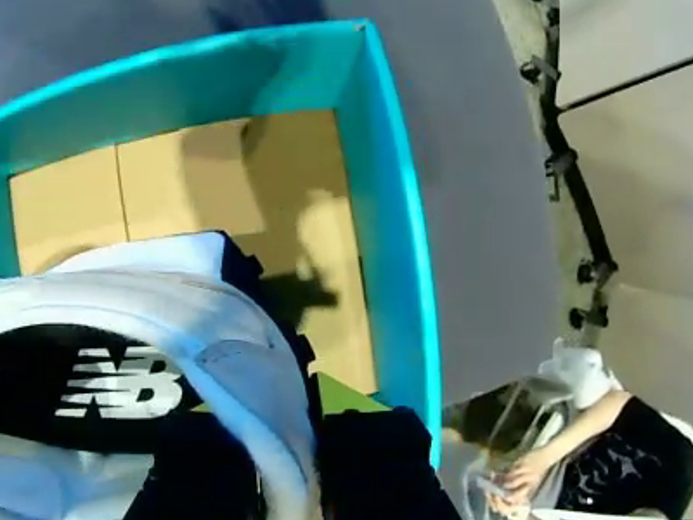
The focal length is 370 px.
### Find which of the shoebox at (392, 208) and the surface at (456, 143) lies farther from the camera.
The surface at (456, 143) is the farther one.

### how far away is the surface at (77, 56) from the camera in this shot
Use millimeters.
The depth is 267mm.

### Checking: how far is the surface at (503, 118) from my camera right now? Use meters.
I'd say 0.363m.

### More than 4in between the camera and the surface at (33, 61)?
yes

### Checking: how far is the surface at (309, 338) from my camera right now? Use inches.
It's roughly 13.1in from the lens.

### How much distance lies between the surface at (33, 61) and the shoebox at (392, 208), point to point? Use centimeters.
approx 42.4cm

